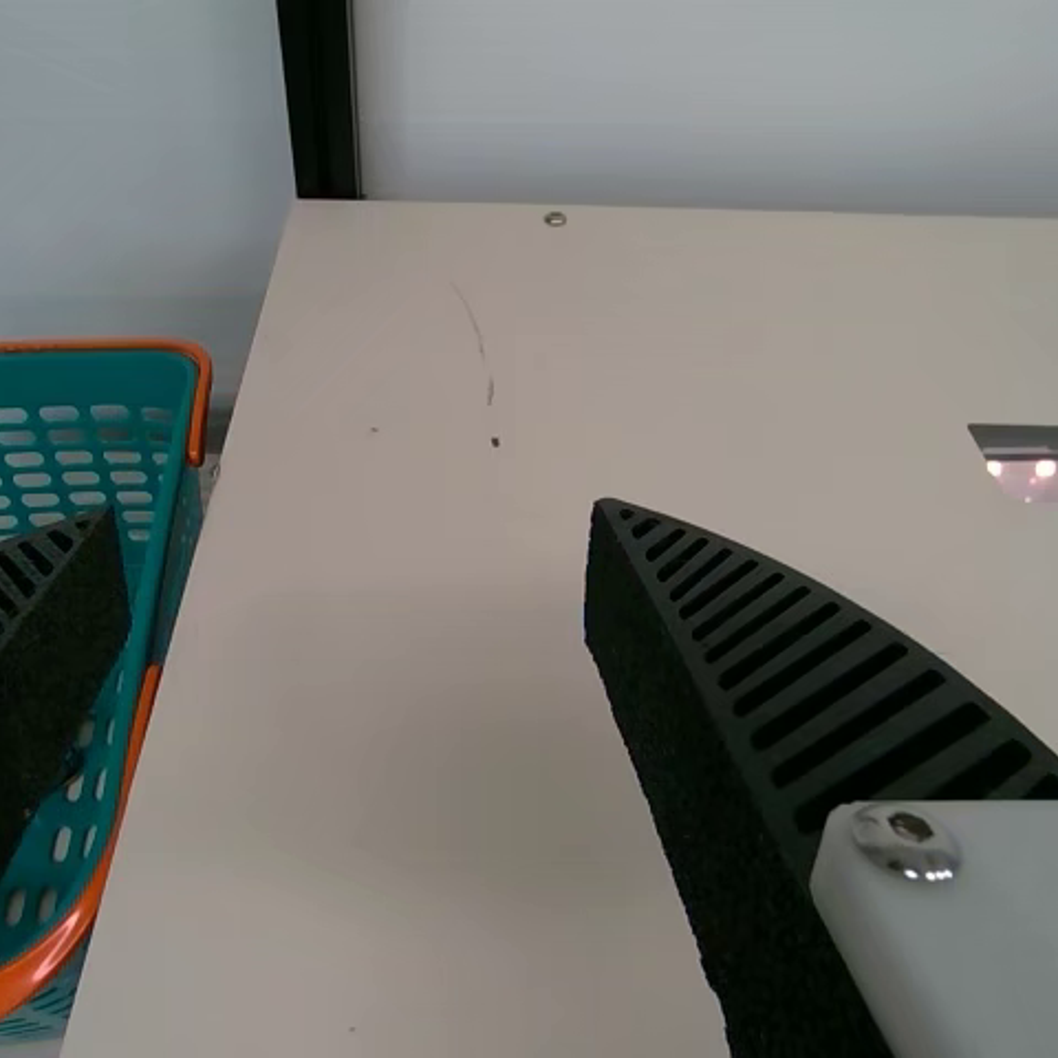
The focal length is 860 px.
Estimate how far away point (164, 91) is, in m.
0.56
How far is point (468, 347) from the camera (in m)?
0.46
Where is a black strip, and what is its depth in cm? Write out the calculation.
Location: (333, 159)
Opposite edges: (287, 101), (353, 96)
Size in pixels = sqrt((353 - 287)**2 + (101 - 96)**2) = 66 px
True size ~ 4.0 cm
Depth = focal length * true size / size in pixels = 860 * 4.0 / 66 = 52.1 cm
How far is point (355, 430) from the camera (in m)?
0.42
